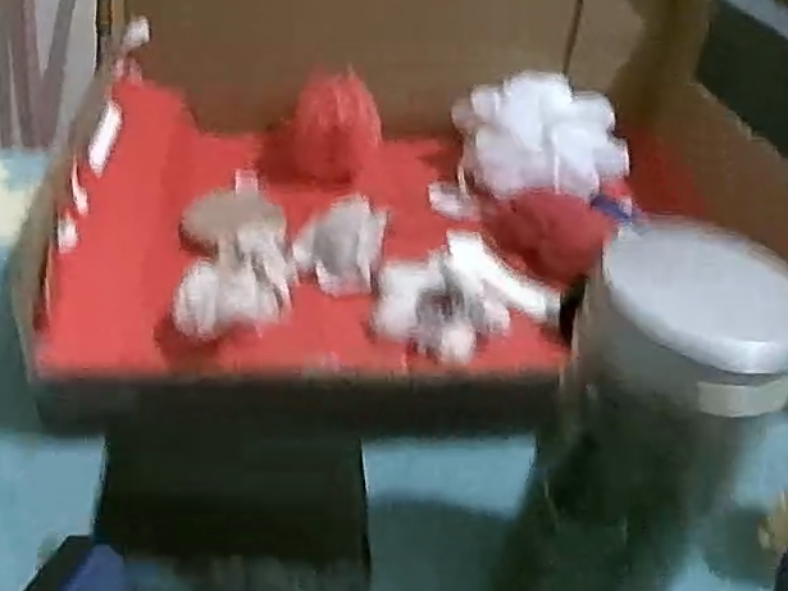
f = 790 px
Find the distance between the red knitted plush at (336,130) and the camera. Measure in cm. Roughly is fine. 39 cm.
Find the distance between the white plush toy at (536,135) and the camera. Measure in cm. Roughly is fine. 42 cm.
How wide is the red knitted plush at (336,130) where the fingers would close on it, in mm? 49 mm.
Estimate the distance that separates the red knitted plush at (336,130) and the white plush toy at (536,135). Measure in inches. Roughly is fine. 4 in.
